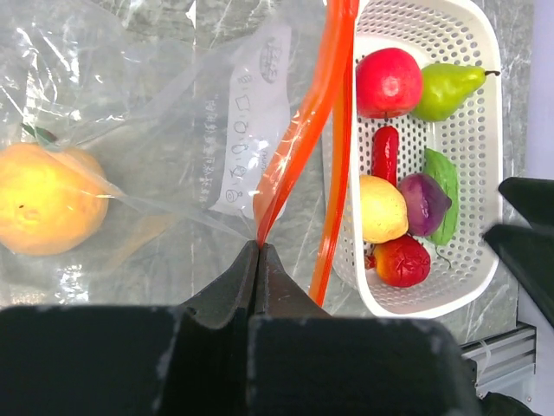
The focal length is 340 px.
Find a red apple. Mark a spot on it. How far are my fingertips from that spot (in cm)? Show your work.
Where the fingertips would meet: pixel (262, 250), depth: about 14.9 cm
Red apple: pixel (389, 81), depth: about 35.7 cm
Ahead = object depth - fingertip depth = 35.7 - 14.9 = 20.8 cm
Right of the fingertips: about 12.6 cm
Down from the fingertips: about -15.4 cm
Distance = sqrt(ahead^2 + right^2 + down^2) = sqrt(20.8^2 + 12.6^2 + (-15.4)^2) = 28.8 cm
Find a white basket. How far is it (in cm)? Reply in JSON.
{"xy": [486, 130], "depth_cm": 42.7}
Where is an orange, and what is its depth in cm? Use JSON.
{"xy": [43, 199], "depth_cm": 24.1}
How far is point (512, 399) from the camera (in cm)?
42.0
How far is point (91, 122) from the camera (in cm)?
29.5
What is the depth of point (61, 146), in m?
0.279
